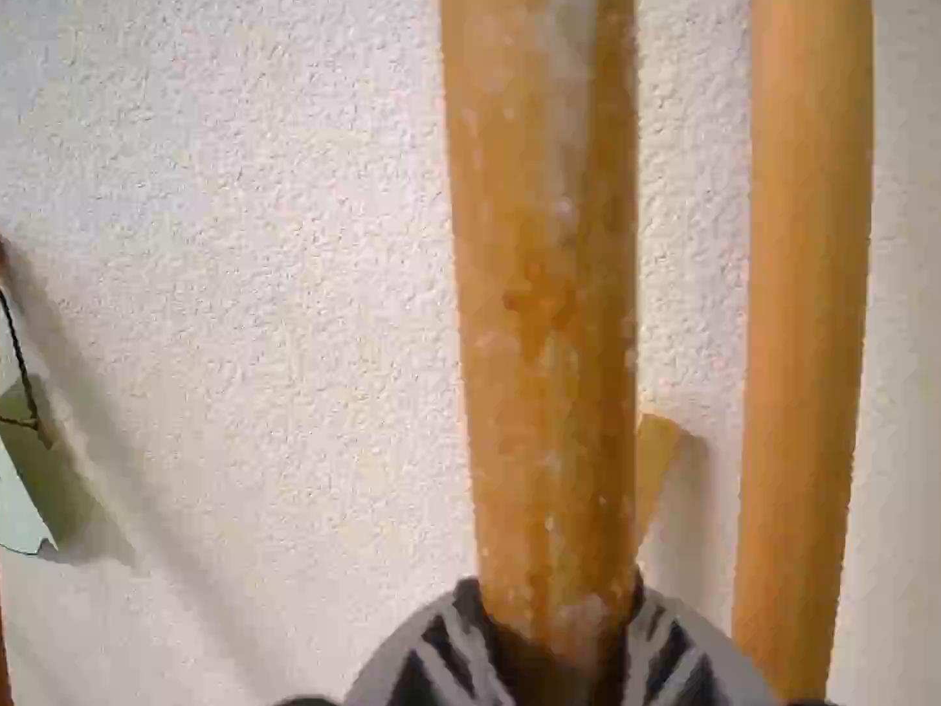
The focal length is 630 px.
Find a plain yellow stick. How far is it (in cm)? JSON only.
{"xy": [805, 247], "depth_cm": 15.0}
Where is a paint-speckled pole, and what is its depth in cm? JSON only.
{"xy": [535, 247], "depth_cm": 7.8}
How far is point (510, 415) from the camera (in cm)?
8.5
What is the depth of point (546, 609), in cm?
9.4
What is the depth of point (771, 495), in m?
0.17
